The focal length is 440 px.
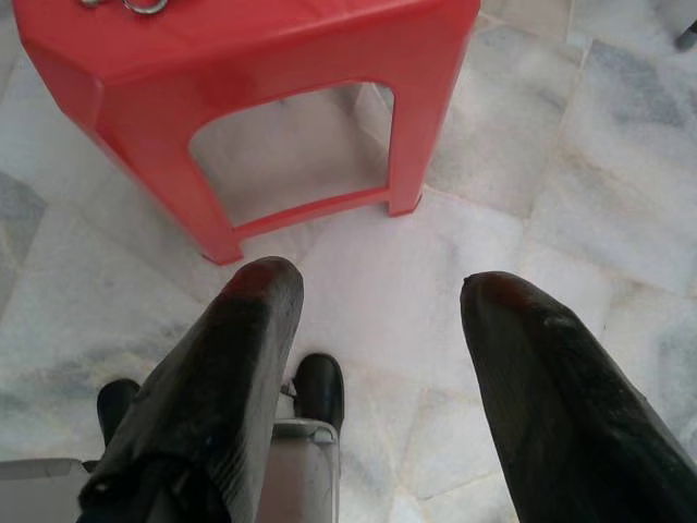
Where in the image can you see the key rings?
(141, 5)

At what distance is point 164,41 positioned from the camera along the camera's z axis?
0.232 meters

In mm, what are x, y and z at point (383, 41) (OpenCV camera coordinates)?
(21, -122, 247)

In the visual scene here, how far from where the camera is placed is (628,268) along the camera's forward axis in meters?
0.686

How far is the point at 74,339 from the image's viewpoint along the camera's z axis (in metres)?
0.640

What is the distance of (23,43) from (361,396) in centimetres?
55.4

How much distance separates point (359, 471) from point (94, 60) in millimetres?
595

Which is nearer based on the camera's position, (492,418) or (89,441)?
(492,418)

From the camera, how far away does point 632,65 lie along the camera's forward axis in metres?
0.728

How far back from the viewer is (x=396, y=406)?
641mm

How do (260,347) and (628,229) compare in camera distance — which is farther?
(628,229)

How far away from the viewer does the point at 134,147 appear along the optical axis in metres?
0.279

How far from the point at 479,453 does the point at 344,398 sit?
0.215 meters

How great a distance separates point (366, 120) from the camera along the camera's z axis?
688mm

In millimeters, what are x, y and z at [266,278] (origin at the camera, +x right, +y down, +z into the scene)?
(-15, 4, 83)

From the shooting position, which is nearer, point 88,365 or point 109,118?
point 109,118

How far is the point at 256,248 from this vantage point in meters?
0.662
